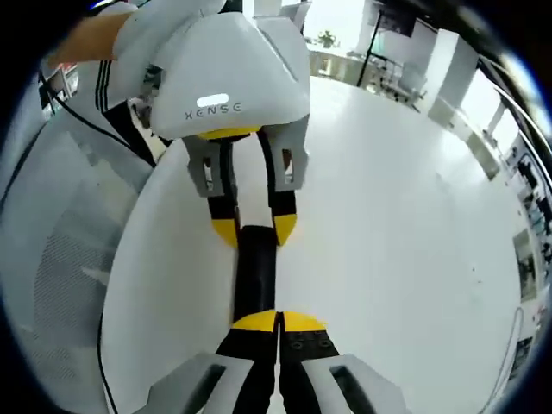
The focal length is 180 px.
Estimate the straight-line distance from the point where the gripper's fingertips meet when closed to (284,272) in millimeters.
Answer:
57

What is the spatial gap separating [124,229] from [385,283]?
0.352 meters

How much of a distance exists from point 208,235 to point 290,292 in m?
0.110

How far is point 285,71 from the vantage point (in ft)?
0.148

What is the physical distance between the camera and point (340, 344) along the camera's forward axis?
0.484ft

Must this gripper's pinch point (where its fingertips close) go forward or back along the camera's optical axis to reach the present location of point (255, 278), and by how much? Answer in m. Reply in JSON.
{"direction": "forward", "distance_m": 0.034}

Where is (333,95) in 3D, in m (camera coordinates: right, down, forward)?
(0.163, -0.368, 0.419)

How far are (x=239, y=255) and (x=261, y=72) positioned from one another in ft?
0.528

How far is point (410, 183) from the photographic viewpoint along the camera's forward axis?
0.264 meters

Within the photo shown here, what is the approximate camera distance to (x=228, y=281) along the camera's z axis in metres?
0.176

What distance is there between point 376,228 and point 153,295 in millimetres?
286

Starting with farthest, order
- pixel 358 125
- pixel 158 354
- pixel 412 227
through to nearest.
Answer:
pixel 358 125
pixel 412 227
pixel 158 354

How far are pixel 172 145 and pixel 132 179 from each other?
3.89 inches

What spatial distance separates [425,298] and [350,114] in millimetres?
415

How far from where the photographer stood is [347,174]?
0.257 metres

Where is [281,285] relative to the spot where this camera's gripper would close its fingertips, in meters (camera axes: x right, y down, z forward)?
(-0.007, 0.009, 0.050)

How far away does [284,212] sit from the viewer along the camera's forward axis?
0.155 meters

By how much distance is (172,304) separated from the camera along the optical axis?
15.8 centimetres

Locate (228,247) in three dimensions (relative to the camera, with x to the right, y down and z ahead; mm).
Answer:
(-53, 29, 193)

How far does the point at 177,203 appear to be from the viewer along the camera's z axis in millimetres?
217

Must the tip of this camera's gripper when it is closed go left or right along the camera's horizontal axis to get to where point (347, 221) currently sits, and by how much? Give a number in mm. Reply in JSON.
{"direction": "right", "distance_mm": 76}

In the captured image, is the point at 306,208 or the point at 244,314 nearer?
the point at 244,314

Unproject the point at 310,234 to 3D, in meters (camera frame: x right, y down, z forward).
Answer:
(0.037, 0.014, 0.206)

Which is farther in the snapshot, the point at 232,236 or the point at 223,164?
the point at 232,236

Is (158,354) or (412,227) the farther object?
(412,227)

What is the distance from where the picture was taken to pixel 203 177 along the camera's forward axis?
0.132 m

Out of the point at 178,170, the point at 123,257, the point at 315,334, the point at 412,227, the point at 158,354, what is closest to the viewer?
the point at 315,334
